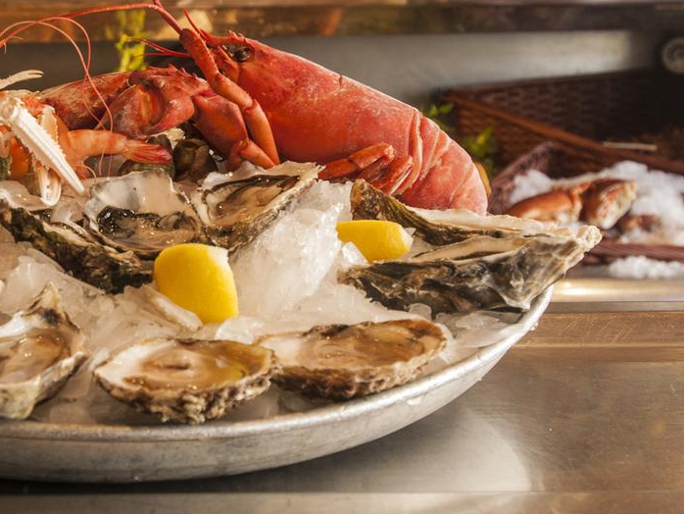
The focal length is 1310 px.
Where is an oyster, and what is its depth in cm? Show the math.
Location: (464, 256)
Endpoints: (342, 273), (577, 261)
Span in the image = sqrt((577 - 342)^2 + (273 - 261)^2) = 235 px
Physical span ≈ 10.2 cm
Depth = focal length * physical span / span in the image = 1310 * 10.2 / 235 = 56.9 cm
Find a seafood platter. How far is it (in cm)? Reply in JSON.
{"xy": [101, 268], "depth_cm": 57.6}
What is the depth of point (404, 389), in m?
0.504
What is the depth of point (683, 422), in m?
0.560
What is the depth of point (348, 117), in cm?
75.0
